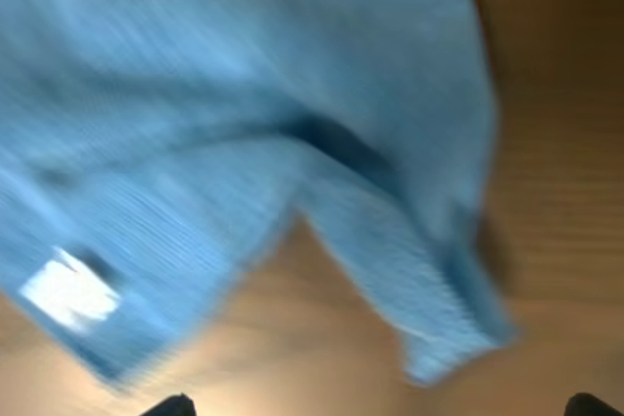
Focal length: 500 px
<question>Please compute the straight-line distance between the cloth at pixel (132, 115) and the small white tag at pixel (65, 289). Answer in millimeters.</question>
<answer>79 mm</answer>
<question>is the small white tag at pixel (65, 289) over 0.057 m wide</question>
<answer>No</answer>
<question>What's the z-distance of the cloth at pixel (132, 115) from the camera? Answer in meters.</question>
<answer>0.175 m</answer>
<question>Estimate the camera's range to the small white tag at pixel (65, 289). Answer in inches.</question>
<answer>7.9 in</answer>
